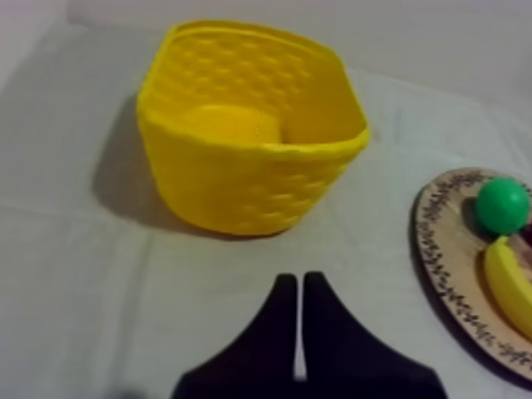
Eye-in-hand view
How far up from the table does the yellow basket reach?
113 millimeters
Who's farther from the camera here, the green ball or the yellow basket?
The yellow basket
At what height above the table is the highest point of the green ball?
60 millimeters
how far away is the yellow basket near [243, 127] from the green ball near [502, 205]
316 millimeters
